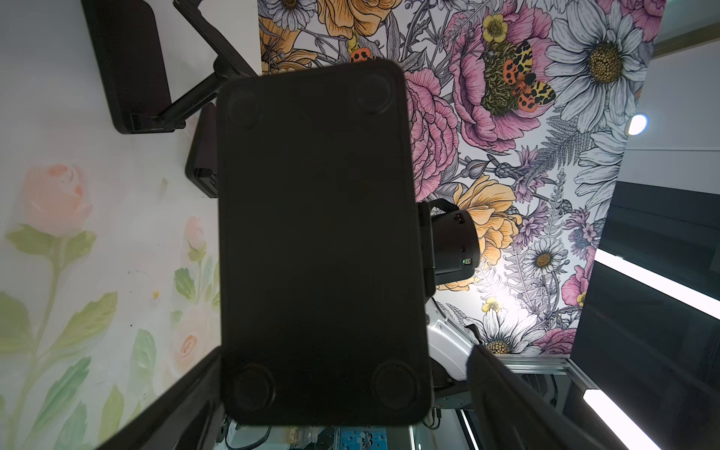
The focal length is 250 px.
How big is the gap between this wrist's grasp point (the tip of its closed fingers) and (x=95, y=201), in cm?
24.9

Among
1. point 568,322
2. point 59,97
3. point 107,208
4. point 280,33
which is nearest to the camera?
point 59,97

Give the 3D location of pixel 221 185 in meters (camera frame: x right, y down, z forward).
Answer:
(-0.043, -0.010, 0.083)

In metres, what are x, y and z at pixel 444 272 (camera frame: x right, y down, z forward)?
(0.094, 0.053, 0.260)

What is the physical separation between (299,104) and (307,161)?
18mm

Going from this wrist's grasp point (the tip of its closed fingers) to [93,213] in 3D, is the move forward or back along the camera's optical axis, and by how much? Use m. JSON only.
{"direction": "forward", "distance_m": 0.111}

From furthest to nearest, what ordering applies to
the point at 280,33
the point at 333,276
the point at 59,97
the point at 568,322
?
the point at 568,322, the point at 280,33, the point at 59,97, the point at 333,276

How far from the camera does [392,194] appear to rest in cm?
7.9

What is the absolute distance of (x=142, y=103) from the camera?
24.5 centimetres

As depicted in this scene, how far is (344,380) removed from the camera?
0.252 feet

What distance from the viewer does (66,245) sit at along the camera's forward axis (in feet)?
0.616

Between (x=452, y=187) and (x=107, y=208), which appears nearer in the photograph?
(x=107, y=208)

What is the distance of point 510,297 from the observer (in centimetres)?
79.3

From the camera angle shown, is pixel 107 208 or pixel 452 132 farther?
pixel 452 132

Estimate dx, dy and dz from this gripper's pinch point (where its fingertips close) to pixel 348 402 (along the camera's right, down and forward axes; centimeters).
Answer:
(-0.1, 0.2, -1.9)

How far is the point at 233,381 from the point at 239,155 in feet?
0.219

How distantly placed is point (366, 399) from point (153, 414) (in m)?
0.056

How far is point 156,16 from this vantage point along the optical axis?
0.269 m

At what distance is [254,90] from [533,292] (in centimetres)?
96.4

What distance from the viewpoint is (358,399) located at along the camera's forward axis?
76 mm

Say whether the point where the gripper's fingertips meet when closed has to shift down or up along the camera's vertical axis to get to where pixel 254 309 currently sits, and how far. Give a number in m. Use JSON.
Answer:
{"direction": "up", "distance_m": 0.023}

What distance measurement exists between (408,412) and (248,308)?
5.7cm

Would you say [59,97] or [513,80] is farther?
[513,80]

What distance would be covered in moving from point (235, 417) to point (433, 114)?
2.269 feet

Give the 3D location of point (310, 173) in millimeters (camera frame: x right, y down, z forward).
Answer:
(-13, -13, 80)

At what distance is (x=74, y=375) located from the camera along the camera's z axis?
0.638 feet

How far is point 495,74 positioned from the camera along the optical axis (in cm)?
62.6
